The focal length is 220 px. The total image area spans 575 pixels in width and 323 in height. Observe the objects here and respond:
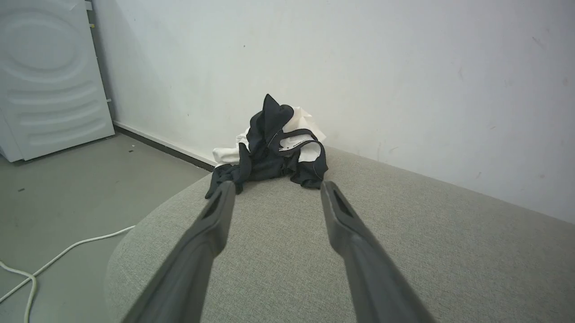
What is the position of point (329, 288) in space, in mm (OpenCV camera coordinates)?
(50, 150, 247)

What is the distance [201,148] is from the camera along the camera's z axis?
1.080m

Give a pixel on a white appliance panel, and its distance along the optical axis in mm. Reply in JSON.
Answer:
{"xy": [50, 76], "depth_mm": 958}

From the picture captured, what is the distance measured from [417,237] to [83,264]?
0.876m

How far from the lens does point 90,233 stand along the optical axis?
730 mm

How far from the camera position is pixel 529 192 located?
1.742 feet

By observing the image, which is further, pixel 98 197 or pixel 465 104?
pixel 98 197

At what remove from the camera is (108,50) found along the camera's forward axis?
113.0 cm

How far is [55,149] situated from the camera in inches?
42.21

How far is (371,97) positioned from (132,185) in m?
1.047

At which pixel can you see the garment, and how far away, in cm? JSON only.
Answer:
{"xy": [274, 147], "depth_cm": 40.0}

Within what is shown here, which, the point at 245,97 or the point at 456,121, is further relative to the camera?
the point at 245,97

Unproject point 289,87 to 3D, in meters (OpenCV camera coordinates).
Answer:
(0.013, -0.231, 0.741)

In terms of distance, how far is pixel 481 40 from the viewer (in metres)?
0.477

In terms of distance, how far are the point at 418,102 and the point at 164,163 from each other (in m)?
1.181

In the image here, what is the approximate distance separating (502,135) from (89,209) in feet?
4.440

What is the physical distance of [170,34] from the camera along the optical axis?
0.889 metres

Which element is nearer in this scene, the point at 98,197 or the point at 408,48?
the point at 408,48

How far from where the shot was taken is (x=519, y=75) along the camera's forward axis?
0.466 metres
